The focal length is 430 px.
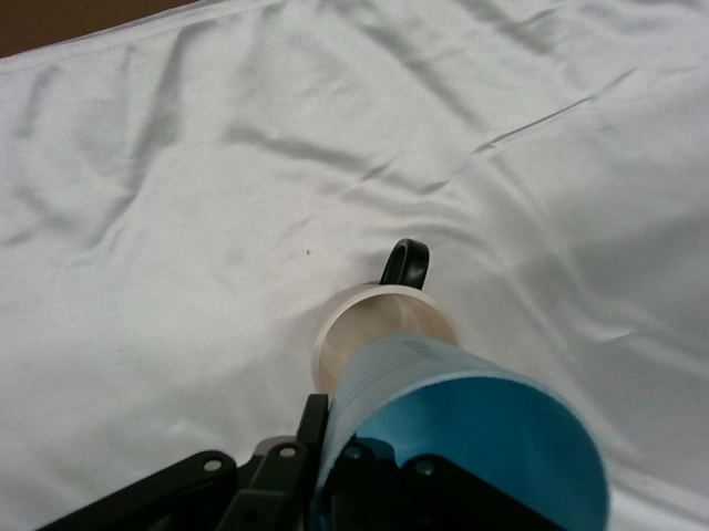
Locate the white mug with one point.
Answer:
[383, 332]

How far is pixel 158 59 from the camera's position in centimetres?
31.5

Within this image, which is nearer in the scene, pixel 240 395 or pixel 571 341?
pixel 240 395

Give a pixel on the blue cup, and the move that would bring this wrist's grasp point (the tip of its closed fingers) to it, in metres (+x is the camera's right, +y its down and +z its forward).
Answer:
(471, 426), offset (0.058, 0.003, 0.015)

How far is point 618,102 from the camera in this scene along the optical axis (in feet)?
1.187

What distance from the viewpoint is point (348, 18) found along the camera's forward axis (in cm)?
33.2

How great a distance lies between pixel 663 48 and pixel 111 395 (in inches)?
20.89

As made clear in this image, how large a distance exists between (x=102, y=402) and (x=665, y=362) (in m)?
0.465

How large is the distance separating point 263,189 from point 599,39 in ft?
1.010

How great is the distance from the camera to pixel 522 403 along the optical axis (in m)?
0.160

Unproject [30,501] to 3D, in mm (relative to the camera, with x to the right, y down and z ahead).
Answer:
(-240, 170, 314)

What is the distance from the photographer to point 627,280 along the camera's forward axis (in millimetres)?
368

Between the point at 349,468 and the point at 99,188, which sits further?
the point at 99,188

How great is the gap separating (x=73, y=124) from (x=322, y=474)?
1.053ft

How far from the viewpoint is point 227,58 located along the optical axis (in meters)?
0.321

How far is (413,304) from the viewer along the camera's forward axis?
0.906 feet

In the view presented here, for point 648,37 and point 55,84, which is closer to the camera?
point 55,84

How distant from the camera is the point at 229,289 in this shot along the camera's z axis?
32.7 centimetres

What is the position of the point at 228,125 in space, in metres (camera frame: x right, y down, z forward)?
(-0.097, -0.109, 0.323)
